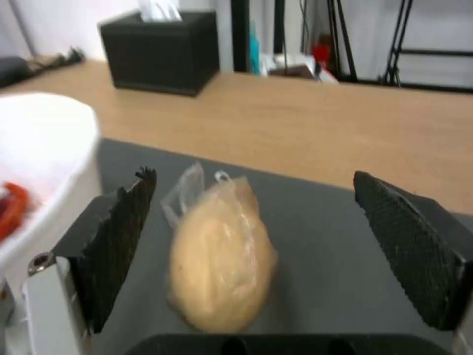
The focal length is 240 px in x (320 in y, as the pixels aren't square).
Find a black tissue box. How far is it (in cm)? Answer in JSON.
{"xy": [160, 50], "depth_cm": 43.1}
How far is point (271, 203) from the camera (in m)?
0.240
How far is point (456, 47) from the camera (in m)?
2.097
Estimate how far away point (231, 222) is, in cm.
15.1
